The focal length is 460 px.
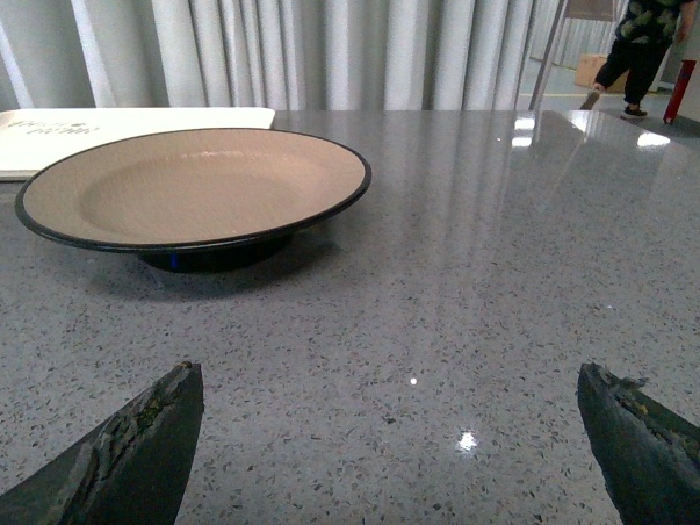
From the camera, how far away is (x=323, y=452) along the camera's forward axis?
0.17 metres

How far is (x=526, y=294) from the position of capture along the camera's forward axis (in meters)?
0.27

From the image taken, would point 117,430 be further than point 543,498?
No

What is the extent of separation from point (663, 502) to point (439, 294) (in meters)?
0.20

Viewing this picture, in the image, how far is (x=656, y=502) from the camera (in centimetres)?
7.7

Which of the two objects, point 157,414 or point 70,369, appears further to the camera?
point 70,369

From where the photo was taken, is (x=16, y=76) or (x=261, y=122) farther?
(x=16, y=76)

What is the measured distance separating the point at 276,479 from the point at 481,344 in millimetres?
121

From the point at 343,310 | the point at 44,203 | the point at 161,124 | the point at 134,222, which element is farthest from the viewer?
the point at 161,124

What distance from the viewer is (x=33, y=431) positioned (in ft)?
0.59

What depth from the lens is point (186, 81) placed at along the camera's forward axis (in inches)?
27.27

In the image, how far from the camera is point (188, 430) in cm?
9.2

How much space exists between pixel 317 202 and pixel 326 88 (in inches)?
19.10

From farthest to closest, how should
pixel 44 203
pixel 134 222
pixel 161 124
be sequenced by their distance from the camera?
pixel 161 124 > pixel 134 222 > pixel 44 203

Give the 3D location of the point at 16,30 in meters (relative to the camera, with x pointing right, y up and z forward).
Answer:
(-0.473, 0.329, 0.651)

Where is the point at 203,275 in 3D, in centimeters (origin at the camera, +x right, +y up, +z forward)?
(-9.2, -0.8, 28.8)

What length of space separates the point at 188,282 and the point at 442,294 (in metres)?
0.15

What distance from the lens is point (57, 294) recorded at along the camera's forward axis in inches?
10.57

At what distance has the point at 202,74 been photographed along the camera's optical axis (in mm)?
699

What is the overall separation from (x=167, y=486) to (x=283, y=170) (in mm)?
317

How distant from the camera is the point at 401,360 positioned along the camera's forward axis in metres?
0.22

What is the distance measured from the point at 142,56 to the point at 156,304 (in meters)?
0.59

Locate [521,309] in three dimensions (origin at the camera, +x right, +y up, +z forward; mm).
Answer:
(96, -27, 260)
